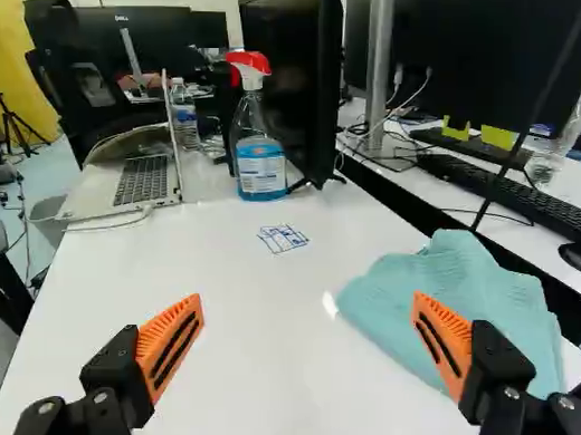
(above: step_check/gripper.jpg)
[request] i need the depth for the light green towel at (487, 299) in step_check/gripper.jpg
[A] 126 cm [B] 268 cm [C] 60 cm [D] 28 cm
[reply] D
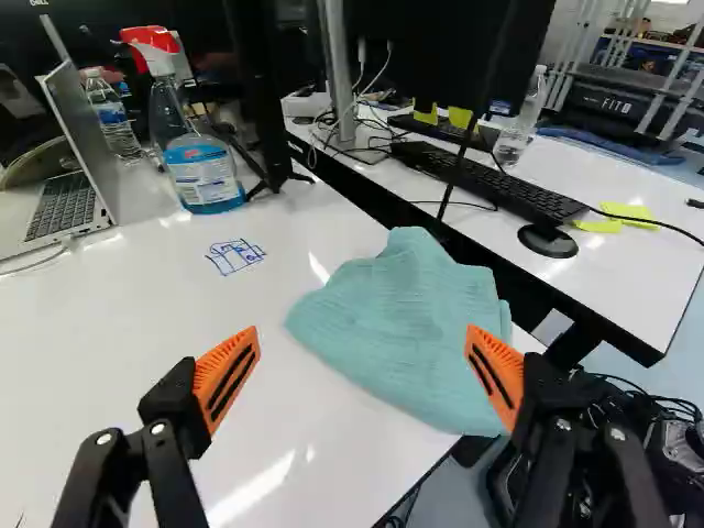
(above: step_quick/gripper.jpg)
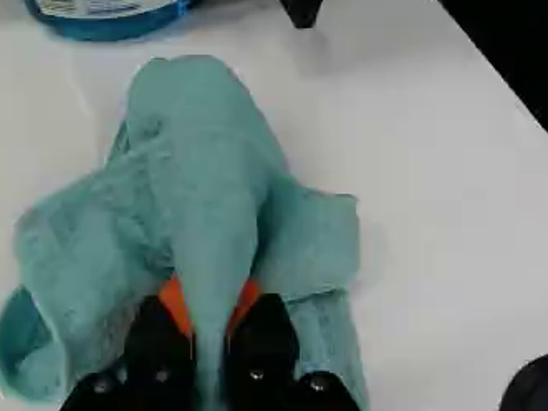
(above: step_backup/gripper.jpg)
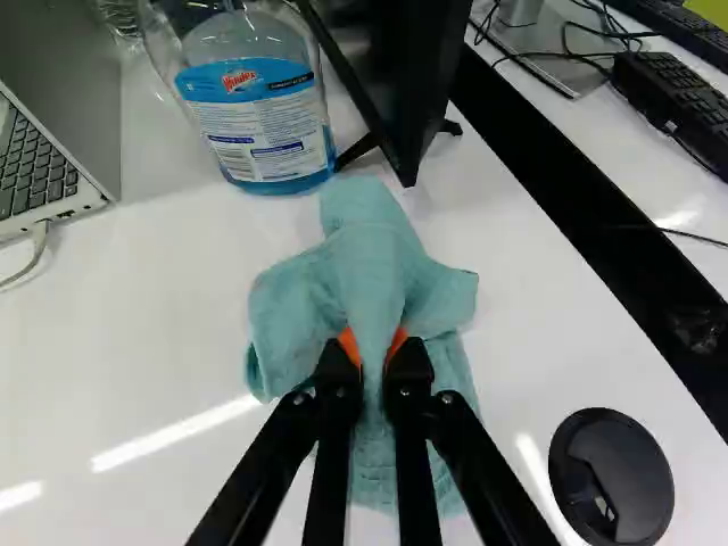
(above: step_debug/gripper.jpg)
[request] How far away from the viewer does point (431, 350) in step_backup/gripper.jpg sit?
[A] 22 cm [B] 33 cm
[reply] A
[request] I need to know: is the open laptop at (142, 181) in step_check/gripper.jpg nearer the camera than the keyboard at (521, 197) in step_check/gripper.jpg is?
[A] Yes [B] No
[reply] B
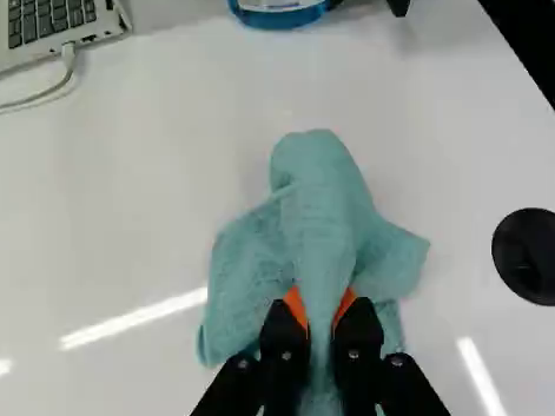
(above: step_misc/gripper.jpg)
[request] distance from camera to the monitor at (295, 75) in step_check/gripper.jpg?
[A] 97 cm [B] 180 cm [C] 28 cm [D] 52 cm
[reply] D
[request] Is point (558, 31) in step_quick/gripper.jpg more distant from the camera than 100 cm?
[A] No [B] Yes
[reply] B
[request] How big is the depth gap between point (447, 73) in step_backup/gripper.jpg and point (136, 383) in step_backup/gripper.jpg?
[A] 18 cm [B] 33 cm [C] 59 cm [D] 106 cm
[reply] A
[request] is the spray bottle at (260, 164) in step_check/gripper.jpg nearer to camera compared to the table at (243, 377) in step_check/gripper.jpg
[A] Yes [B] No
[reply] B
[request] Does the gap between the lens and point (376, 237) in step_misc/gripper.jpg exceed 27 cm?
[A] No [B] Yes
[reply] A
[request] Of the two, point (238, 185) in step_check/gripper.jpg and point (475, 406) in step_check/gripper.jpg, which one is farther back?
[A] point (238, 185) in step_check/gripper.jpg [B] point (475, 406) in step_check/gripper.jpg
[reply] A
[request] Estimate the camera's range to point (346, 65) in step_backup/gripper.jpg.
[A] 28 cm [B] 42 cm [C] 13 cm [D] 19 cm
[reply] A
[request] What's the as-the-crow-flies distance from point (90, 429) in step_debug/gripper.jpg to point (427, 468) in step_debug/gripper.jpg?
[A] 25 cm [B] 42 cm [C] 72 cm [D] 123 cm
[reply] A
